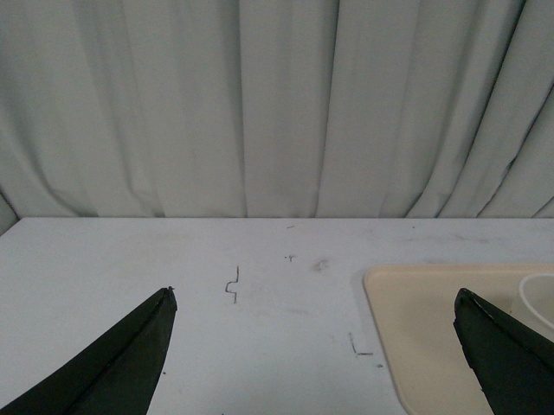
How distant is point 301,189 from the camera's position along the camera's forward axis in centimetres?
55.8

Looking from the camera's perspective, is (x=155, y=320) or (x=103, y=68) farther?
(x=103, y=68)

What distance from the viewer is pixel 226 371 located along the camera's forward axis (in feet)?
1.159

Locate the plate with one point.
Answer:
(432, 321)

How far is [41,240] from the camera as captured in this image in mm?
553

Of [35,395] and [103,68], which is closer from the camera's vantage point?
[35,395]

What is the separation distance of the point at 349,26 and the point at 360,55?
0.122 feet

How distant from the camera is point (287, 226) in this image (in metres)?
0.589

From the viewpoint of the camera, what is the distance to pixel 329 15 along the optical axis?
40.6 cm

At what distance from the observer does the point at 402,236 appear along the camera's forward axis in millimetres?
566

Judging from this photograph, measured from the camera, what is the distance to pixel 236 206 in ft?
1.912

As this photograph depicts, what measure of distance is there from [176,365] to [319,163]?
1.091ft

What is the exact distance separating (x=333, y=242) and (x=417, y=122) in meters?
0.217

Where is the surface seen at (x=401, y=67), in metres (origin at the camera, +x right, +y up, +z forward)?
(0.158, 0.185, 0.436)

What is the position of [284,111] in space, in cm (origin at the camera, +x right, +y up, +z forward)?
(1.0, 13.7, 46.9)

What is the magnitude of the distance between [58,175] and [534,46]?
0.696m

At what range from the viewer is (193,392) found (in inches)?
13.09

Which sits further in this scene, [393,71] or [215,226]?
[215,226]
